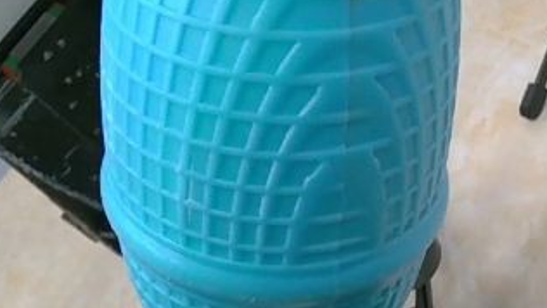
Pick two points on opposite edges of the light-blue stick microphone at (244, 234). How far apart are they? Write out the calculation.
Physical span ≈ 3.8 cm
Edges: (114, 229), (429, 242)
Apparent span = √((429 − 114)² + (242 − 229)²) = 315 px
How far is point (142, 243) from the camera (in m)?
0.089
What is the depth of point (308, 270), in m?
0.085
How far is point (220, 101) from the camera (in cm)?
7.3
